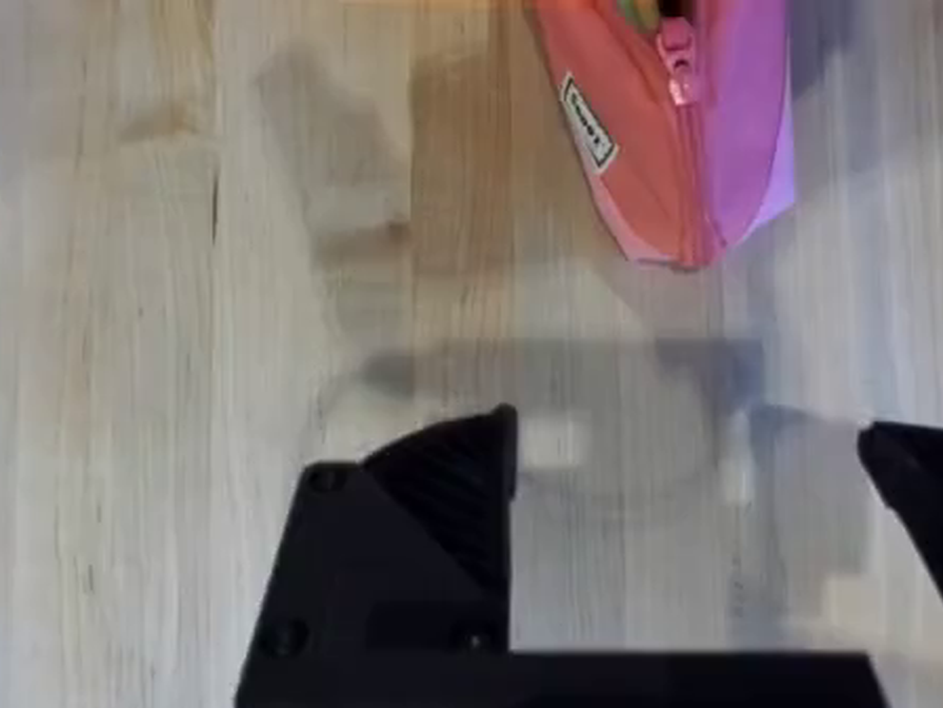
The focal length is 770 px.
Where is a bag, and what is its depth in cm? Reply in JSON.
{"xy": [672, 66], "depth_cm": 24.3}
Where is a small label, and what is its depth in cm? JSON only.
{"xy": [592, 135], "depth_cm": 30.0}
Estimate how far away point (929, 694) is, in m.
0.318
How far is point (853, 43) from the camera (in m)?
0.337
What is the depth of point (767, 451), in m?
0.328
